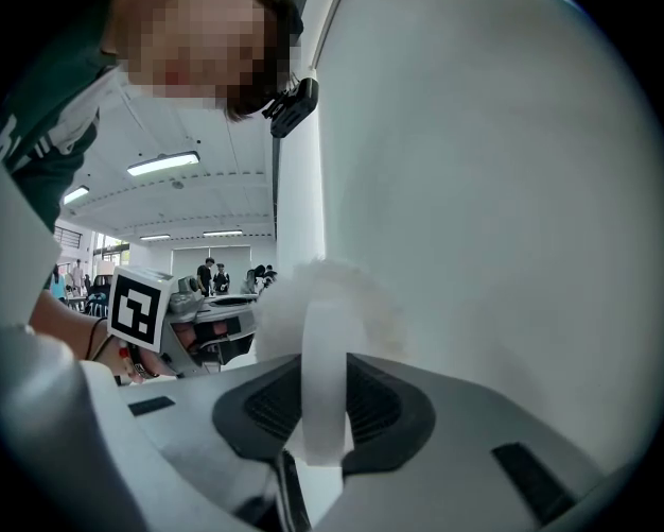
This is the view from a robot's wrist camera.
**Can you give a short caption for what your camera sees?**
A person in a green and white top leans in beside a device with a black-and-white square marker.

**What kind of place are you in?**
A large indoor room with pale walls, a high white ceiling and long ceiling lights.

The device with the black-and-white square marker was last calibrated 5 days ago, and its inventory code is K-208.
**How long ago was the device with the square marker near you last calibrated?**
5 days ago

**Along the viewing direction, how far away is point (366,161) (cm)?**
30.2 centimeters

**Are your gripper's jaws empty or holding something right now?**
Holding something

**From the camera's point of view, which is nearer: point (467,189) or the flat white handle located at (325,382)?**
The flat white handle located at (325,382)

